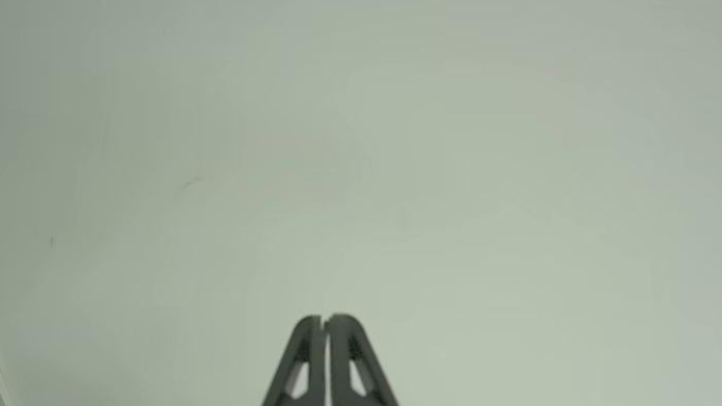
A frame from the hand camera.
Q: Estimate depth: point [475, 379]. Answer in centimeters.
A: Approx. 68.0 centimeters
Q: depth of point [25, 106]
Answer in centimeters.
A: Approx. 51.8 centimeters
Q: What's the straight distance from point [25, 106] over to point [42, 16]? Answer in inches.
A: Approx. 3.7 inches
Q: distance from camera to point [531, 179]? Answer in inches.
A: Approx. 23.1 inches
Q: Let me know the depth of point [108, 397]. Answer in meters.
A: Approx. 0.656 meters
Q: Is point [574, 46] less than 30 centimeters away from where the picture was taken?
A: No
